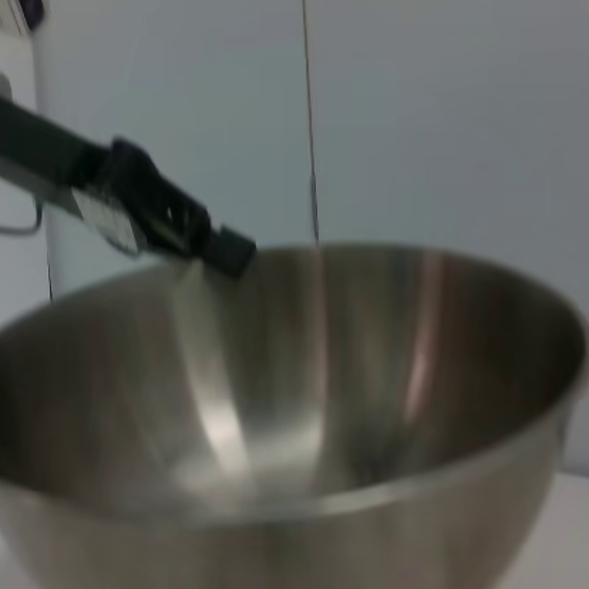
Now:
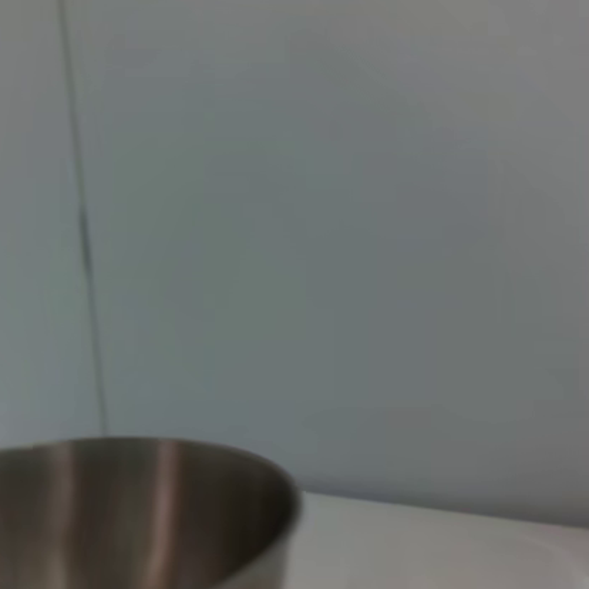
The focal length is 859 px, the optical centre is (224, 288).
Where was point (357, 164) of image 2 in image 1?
out of view
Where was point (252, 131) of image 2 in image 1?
[503, 88]
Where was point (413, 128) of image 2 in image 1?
out of view
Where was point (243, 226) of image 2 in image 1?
[486, 188]
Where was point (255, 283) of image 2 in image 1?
[495, 248]
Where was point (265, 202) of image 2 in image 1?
[512, 163]
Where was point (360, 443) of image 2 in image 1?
out of view
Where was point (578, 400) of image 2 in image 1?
out of view
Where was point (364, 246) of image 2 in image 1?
out of view
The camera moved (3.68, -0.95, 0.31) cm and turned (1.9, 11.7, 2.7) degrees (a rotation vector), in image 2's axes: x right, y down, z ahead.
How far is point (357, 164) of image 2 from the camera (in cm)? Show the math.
Same point in image 1: out of view, so can't triangulate
Depth ~ 54.2 cm
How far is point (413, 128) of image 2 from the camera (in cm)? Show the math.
Same point in image 1: out of view, so can't triangulate
Depth ~ 51.8 cm
